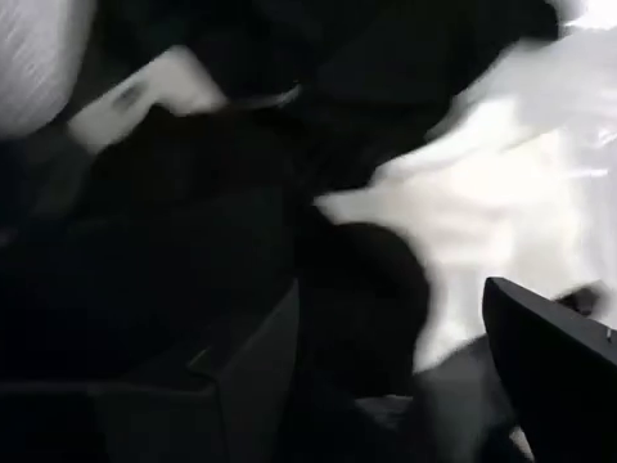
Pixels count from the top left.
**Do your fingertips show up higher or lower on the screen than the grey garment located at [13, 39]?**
lower

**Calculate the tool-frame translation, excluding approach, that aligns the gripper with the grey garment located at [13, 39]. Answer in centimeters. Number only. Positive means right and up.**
[-10.8, 6.6]

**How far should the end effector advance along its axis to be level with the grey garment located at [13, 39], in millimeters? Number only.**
35

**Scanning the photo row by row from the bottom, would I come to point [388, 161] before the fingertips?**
no

